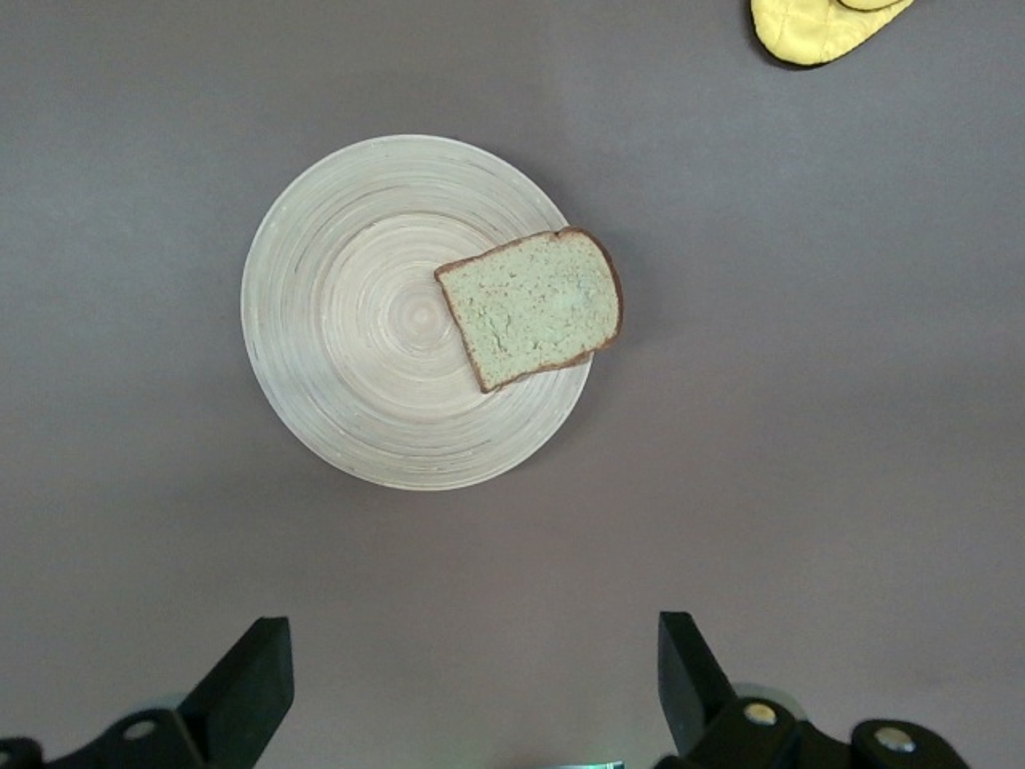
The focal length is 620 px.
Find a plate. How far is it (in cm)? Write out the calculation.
Position in the image: (354, 345)
Edges: (382, 139), (438, 488)
Span in pixels = sqrt((438 - 382)**2 + (488 - 139)**2) = 353 px
Physical span ~ 30.1 cm
Distance = focal length * physical span / span in pixels = 620 * 30.1 / 353 = 52.9 cm
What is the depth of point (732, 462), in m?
0.587
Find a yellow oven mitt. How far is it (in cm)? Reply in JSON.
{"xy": [806, 32], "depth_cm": 48.6}
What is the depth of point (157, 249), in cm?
55.4
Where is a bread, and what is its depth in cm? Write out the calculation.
Position in the image: (535, 303)
Edges: (460, 331), (616, 278)
Span in pixels = sqrt((616 - 460)**2 + (331 - 278)**2) = 165 px
Physical span ~ 14.0 cm
Distance = focal length * physical span / span in pixels = 620 * 14.0 / 165 = 52.6 cm
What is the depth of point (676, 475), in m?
0.592
